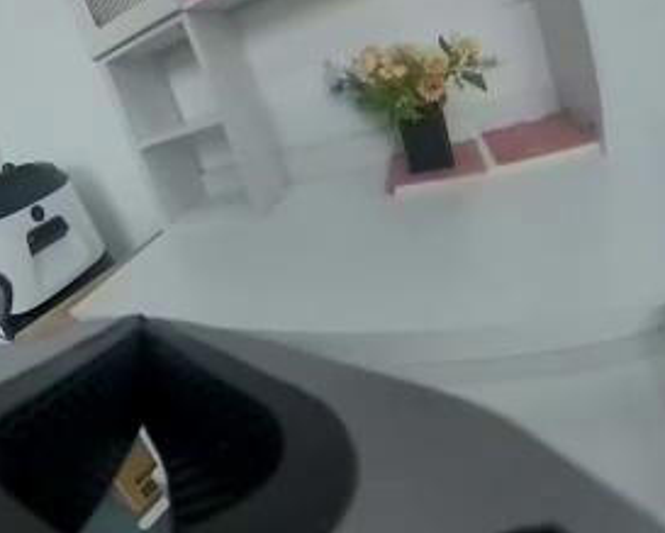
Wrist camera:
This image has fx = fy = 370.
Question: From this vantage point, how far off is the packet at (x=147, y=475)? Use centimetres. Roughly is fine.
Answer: around 101 cm

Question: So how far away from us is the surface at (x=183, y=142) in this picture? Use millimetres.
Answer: around 972 mm

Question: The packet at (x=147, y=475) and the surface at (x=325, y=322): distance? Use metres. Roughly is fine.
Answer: around 0.90 m

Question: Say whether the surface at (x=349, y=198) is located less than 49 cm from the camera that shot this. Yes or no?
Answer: no

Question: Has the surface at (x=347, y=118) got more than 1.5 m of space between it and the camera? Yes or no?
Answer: no

